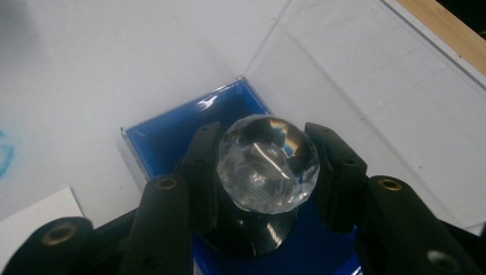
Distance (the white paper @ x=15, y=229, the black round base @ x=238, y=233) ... 4 inches
